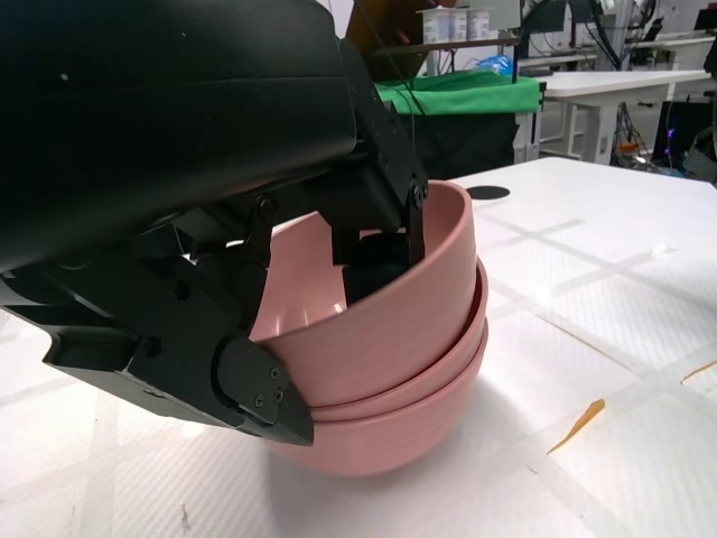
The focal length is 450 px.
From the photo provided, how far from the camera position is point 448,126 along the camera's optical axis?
919 mm

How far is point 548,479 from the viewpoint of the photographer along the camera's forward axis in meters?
0.190

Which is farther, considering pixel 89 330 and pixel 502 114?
pixel 502 114

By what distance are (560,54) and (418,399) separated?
3868 millimetres

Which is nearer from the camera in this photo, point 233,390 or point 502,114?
point 233,390

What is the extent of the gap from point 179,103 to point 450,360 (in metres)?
0.125

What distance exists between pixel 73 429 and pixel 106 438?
0.084 ft

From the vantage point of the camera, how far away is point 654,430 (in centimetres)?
20.7

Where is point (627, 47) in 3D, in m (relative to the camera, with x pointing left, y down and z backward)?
(-1.585, -1.335, -2.649)

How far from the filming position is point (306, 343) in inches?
4.97

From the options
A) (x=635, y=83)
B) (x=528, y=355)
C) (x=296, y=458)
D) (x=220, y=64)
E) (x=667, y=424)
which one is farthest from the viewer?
(x=635, y=83)

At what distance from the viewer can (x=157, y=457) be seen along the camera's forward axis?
0.222 meters

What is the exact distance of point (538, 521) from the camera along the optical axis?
6.82 inches

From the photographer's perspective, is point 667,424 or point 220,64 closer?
point 220,64

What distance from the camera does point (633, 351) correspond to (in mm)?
260

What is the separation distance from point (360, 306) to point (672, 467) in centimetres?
16.5

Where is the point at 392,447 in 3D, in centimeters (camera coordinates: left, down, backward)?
(-1.0, 6.6, -16.4)

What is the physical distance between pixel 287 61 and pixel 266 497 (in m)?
0.184

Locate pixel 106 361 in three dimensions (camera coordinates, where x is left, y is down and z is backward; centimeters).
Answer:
(4.9, 1.8, -8.4)

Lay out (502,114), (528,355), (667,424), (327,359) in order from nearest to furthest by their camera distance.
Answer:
(327,359)
(667,424)
(528,355)
(502,114)

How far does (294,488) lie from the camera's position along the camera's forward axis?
0.655 feet

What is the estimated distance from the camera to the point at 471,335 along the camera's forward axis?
0.166m
